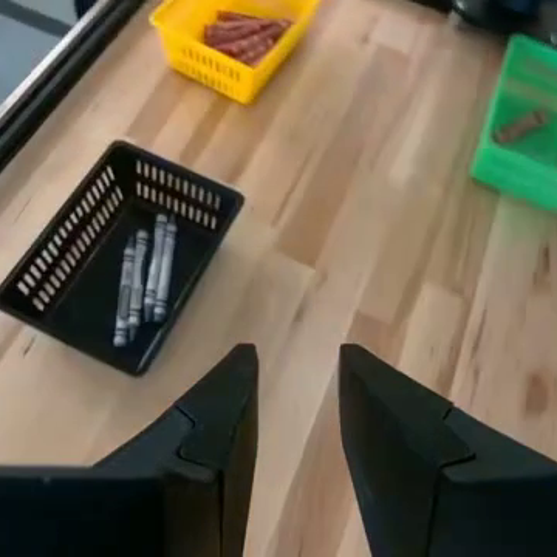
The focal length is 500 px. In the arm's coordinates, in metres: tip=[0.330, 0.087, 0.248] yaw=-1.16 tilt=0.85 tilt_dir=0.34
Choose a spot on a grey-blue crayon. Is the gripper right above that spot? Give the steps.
Grey-blue crayon: at (121, 333)
Spot straight below the gripper: (243, 493)
Offset right in the picture ≈ -0.092 m
Offset up in the picture ≈ 0.107 m
Picture right, in the arm's axes = (cos(yaw), sin(yaw)) = (cos(-1.16), sin(-1.16)) = (0.399, -0.917)
Picture up, in the arm's axes = (-sin(yaw), cos(yaw)) = (0.917, 0.399)
Move = offset right × picture right + offset up × picture up = -0.092 × (0.399, -0.917) + 0.107 × (0.917, 0.399) = (0.061, 0.127) m
Target = tip + move = (0.330, 0.087) + (0.061, 0.127) = (0.391, 0.214) m
Distance to move = √(0.061² + 0.127²) = 0.141 m
Lined up (within 0.02 m)? 0.141 ≥ 0.02, so no
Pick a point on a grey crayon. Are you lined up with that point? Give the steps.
Grey crayon: at (172, 226)
Spot straight below the gripper: (243, 493)
Offset right in the picture ≈ -0.061 m
Offset up in the picture ≈ 0.198 m
Picture right, in the arm's axes = (cos(yaw), sin(yaw)) = (cos(-1.16), sin(-1.16)) = (0.399, -0.917)
Picture up, in the arm's axes = (-sin(yaw), cos(yaw)) = (0.917, 0.399)
Move = offset right × picture right + offset up × picture up = -0.061 × (0.399, -0.917) + 0.198 × (0.917, 0.399) = (0.157, 0.135) m
Target = tip + move = (0.330, 0.087) + (0.157, 0.135) = (0.487, 0.222) m
Distance to move = √(0.157² + 0.135²) = 0.207 m
Lined up (within 0.02 m)? 0.207 ≥ 0.02, so no
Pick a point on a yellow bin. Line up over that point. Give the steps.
Yellow bin: at (194, 64)
Spot straight below the gripper: (243, 493)
Offset right in the picture ≈ -0.053 m
Offset up in the picture ≈ 0.361 m
Picture right, in the arm's axes = (cos(yaw), sin(yaw)) = (cos(-1.16), sin(-1.16)) = (0.399, -0.917)
Picture up, in the arm's axes = (-sin(yaw), cos(yaw)) = (0.917, 0.399)
Move = offset right × picture right + offset up × picture up = -0.053 × (0.399, -0.917) + 0.361 × (0.917, 0.399) = (0.310, 0.193) m
Target = tip + move = (0.330, 0.087) + (0.310, 0.193) = (0.640, 0.280) m
Distance to move = √(0.310² + 0.193²) = 0.365 m
Lined up to begin with (within 0.02 m)? 0.365 ≥ 0.02, so no
